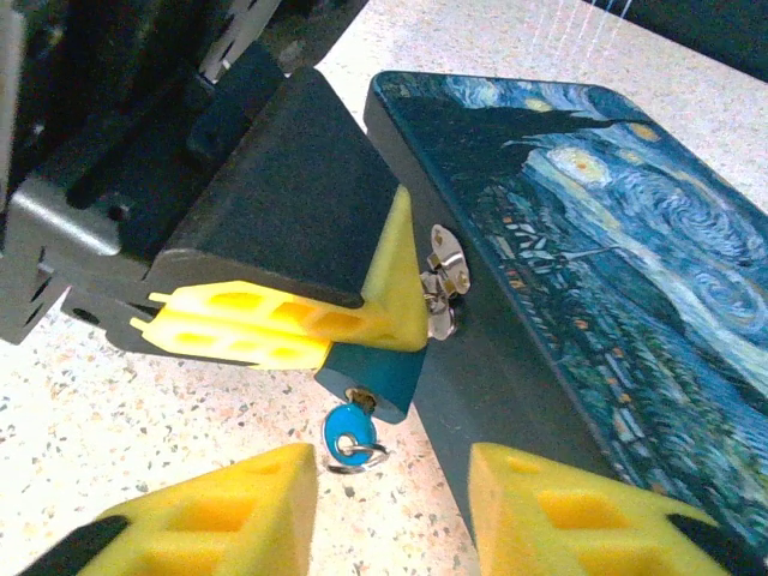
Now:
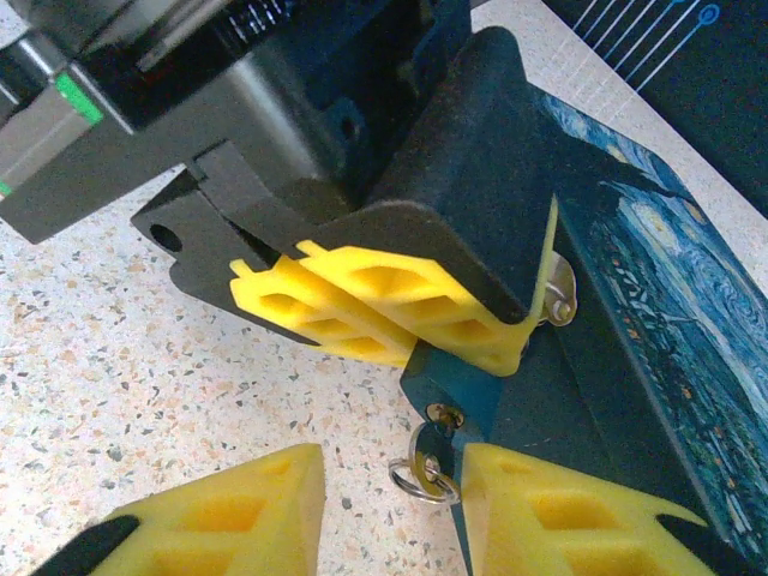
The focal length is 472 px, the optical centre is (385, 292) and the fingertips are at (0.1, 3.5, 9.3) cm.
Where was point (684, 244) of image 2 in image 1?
[618, 171]
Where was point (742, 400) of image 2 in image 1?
[666, 313]
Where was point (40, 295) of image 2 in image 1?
[68, 374]
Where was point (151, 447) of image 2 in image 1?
[171, 476]
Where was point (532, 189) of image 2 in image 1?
[354, 191]
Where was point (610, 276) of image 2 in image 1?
[496, 235]
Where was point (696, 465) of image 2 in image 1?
[578, 389]
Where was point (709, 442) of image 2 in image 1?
[603, 364]
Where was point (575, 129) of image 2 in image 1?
[482, 98]
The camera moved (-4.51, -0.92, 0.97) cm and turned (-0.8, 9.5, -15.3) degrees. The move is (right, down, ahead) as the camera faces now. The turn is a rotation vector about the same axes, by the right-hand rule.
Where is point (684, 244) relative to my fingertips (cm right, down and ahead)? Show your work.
Match in image 1: (618, 171)
Lens distortion: small
With the camera's turn undone = (618, 171) rotated by (0.8, -9.5, 15.3) degrees = (551, 224)
Parallax in x = 551 - 684 = -133 px
Pixels from centre = 551 - 385 = 166 px
Depth = (focal length · move right - pixels from centre · move ahead) / parallax = (472 · (-4.51) - 166 · 0.97) / (-133) = (-2128.72 - 161.02) / (-133) = -2289.74 / (-133) = 17.2 cm
Right of the camera = (x - centre x) · depth / focal length = (684 - 385) · 17.2 / 472 = 10.9 cm
Down from the camera = (y - centre y) · depth / focal length = (244 - 292) · 17.2 / 472 = -1.7 cm
From the fingertips = (right, down, depth) - fingertips = (10.9, -1.7, 17.2) - (0.1, 3.5, 9.3) = (10.8, -5.2, 7.9) cm
Is that point where the fingertips would close? no
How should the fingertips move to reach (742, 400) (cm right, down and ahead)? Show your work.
Match in image 1: (666, 313)
Lens distortion: small
With the camera's turn undone = (666, 313) rotated by (0.8, -9.5, 15.3) degrees = (556, 363)
Parallax in x = 556 - 742 = -186 px
Pixels from centre = 556 - 385 = 171 px
Depth = (focal length · move right - pixels from centre · move ahead) / parallax = (472 · (-4.51) - 171 · 0.97) / (-186) = (-2128.72 - 165.87) / (-186) = -2294.59 / (-186) = 12.3 cm
Right of the camera = (x - centre x) · depth / focal length = (742 - 385) · 12.3 / 472 = 9.3 cm
Down from the camera = (y - centre y) · depth / focal length = (400 - 292) · 12.3 / 472 = 2.8 cm
From the fingertips = (right, down, depth) - fingertips = (9.3, 2.8, 12.3) - (0.1, 3.5, 9.3) = (9.2, -0.7, 3.0) cm
Is that point where the fingertips would close? no
